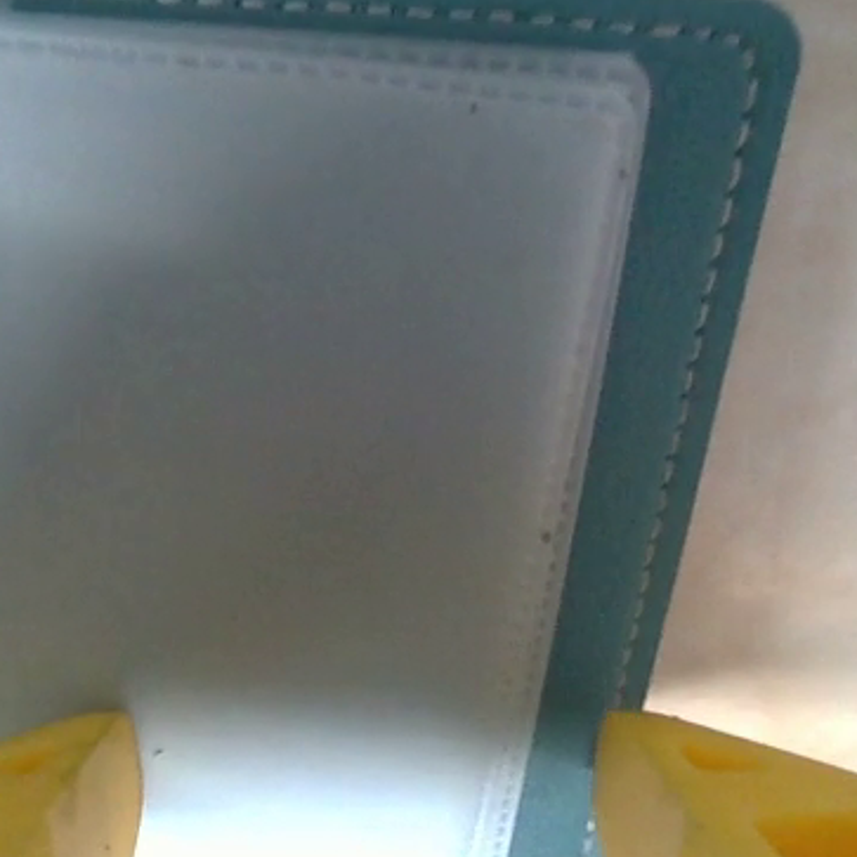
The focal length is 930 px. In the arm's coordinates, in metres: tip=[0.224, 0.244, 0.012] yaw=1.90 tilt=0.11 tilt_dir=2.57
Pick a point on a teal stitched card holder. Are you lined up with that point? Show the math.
Teal stitched card holder: pixel (695, 67)
Going straight down, the gripper lands at: (364, 734)
Offset right in the image: about 0.027 m
Offset up in the image: about 0.066 m
Image right, in the arm's axes = (cos(yaw), sin(yaw)) = (cos(1.90), sin(1.90)) = (-0.323, 0.946)
Image up, in the arm's axes = (-sin(yaw), cos(yaw)) = (-0.946, -0.323)
Move = offset right * image right + offset up * image up = 0.027 * (-0.323, 0.946) + 0.066 * (-0.946, -0.323) = (-0.071, 0.004) m
Goal = tip + move = (0.224, 0.244) + (-0.071, 0.004) = (0.153, 0.248) m
Length of the move = sqrt((-0.071)^2 + 0.004^2) = 0.071 m
Lined up (within 0.02 m)? 0.071 >= 0.02, so no
